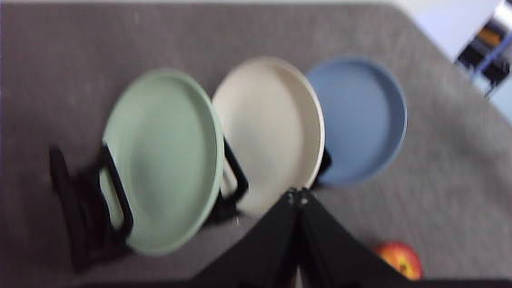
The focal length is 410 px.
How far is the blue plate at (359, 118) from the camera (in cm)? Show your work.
Actual size ≈ 18.1 cm
Edge pixels: (352, 58), (366, 179)
Size in pixels = √((366 − 352)² + (179 − 58)²) = 122 px
Distance from the camera = focal length × actual size / size in pixels = 410 × 18.1 / 122 = 60.8 cm
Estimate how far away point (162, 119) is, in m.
0.470
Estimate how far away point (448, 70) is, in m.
1.036
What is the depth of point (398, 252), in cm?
54.5
